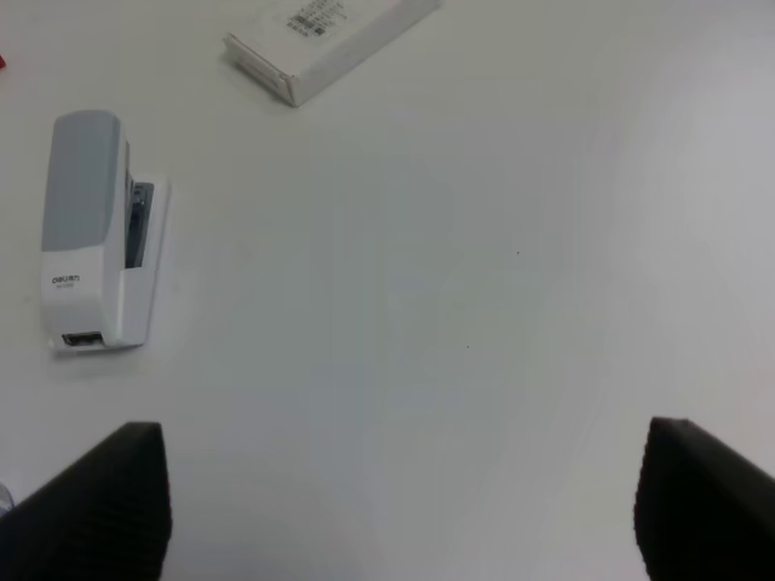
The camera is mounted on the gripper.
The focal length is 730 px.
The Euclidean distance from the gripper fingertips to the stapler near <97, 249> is thirty-one centimetres.
